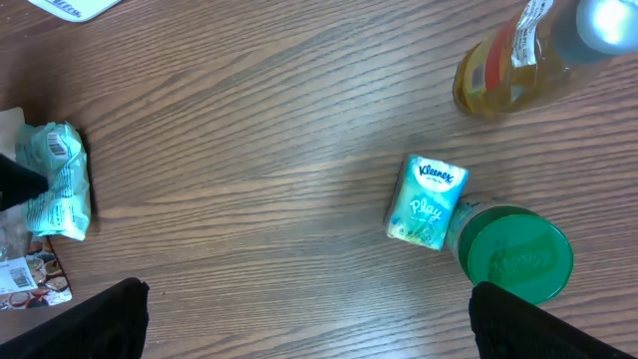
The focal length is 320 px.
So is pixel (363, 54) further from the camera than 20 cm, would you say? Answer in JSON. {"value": true}
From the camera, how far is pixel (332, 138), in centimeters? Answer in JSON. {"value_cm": 30.5}
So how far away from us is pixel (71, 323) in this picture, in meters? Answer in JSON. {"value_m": 0.067}
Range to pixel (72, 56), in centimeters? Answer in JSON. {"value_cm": 34.2}
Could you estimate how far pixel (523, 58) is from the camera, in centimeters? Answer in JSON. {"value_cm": 16.6}
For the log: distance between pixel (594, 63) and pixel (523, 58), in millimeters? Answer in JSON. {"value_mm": 31}
